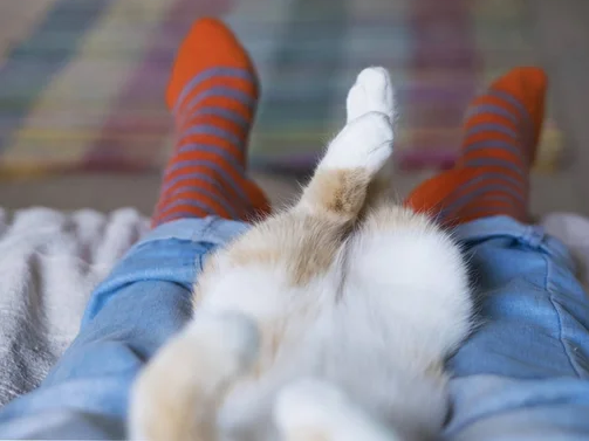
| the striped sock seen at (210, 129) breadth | 0.08 m |
